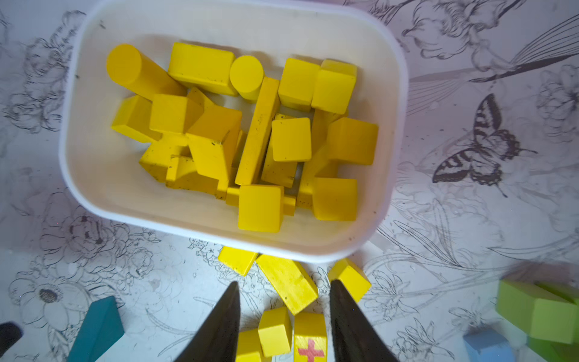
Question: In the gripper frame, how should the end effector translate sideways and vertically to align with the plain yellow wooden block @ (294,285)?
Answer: Right by 9 mm, down by 81 mm

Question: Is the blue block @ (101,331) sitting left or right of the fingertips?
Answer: Left

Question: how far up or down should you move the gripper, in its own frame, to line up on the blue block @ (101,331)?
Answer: Down by 130 mm

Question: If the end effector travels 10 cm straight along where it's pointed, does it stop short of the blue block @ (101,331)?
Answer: Nope

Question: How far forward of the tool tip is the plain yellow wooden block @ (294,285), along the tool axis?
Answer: 65 mm

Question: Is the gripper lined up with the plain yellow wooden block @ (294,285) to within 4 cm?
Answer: Nope

